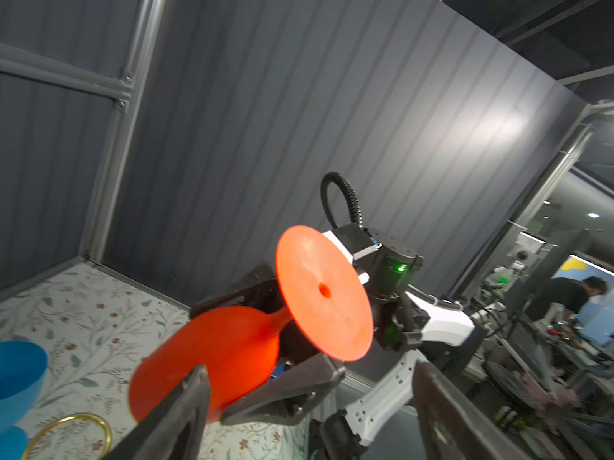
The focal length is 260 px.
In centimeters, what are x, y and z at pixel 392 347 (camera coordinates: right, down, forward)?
(10.4, 13.4, 31.2)

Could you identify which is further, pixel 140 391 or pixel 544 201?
pixel 544 201

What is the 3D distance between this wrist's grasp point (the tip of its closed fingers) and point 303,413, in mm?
125

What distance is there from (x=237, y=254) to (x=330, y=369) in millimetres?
615

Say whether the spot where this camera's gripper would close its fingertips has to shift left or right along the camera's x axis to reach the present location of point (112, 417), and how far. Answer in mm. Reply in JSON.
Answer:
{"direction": "left", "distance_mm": 351}

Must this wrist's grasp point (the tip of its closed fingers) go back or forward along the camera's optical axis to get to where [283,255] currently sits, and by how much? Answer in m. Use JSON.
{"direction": "forward", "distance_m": 0.039}

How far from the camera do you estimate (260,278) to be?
24.8cm

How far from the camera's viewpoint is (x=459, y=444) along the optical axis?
0.07 m

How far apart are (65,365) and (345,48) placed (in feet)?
2.79

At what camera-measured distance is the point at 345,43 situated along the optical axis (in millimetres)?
593

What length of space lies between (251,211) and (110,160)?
15.29 inches

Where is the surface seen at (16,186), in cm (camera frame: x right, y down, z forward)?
(-56.6, -8.0, 51.2)

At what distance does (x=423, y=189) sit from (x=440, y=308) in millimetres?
350

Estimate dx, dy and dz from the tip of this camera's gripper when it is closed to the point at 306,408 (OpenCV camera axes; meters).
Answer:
(-0.001, 0.072, 0.095)

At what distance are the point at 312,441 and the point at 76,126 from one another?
2.753 ft

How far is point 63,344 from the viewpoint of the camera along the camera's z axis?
53.1 cm

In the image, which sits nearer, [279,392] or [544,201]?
[279,392]

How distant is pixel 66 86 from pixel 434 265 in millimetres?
938

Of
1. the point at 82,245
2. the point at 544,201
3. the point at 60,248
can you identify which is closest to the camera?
the point at 544,201

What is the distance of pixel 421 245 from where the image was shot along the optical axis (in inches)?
28.28

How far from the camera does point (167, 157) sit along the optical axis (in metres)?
0.70

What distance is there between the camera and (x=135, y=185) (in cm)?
72.5

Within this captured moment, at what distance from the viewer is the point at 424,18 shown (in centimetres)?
56.8

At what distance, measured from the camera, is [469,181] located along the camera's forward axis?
26.05 inches

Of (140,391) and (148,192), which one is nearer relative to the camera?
(140,391)

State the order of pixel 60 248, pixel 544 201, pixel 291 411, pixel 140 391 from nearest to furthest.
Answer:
1. pixel 140 391
2. pixel 291 411
3. pixel 544 201
4. pixel 60 248

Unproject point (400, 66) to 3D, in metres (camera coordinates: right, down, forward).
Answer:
(0.219, -0.357, 0.598)
